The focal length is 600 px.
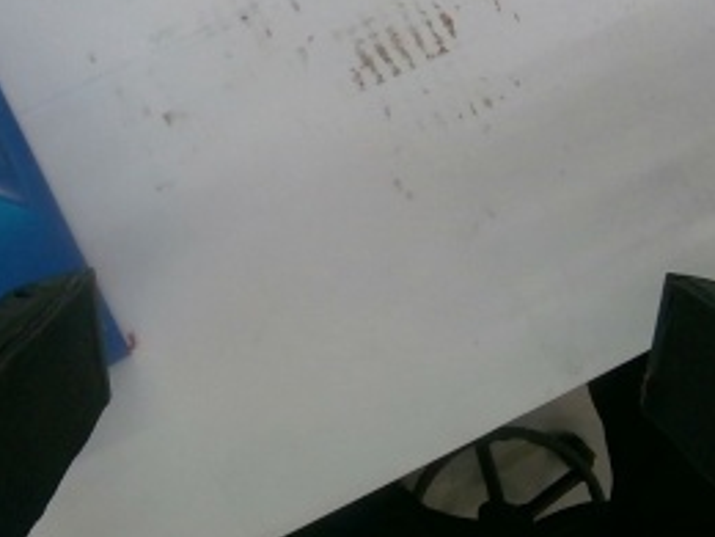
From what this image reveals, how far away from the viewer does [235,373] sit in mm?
357

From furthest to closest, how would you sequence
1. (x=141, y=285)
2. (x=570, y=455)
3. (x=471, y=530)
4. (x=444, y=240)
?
(x=570, y=455), (x=471, y=530), (x=444, y=240), (x=141, y=285)

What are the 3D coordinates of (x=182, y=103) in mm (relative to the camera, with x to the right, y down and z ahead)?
(-105, -99, 350)

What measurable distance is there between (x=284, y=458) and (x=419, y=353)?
0.339 feet

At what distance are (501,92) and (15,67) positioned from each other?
0.970ft

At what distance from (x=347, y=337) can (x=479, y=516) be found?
0.69 metres

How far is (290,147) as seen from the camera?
0.36 m

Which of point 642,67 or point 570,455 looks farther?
point 570,455

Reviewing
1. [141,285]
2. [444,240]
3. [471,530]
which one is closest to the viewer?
[141,285]

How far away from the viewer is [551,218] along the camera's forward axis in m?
0.38

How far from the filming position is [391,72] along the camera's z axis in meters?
0.37

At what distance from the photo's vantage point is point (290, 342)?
361 millimetres

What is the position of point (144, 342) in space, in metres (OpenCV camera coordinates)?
(-0.128, 0.044, 0.349)

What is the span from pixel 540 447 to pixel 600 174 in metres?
0.73

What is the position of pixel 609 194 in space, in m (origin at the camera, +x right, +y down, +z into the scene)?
(0.158, -0.047, 0.386)

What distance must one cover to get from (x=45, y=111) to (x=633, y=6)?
1.217 feet

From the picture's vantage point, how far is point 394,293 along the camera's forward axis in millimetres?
369

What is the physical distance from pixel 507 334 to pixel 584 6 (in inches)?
8.35

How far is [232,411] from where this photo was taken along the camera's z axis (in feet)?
1.17

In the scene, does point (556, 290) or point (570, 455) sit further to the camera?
point (570, 455)

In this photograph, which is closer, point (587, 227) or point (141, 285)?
point (141, 285)

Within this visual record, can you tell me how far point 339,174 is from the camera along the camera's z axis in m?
0.36

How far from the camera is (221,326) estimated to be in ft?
1.17
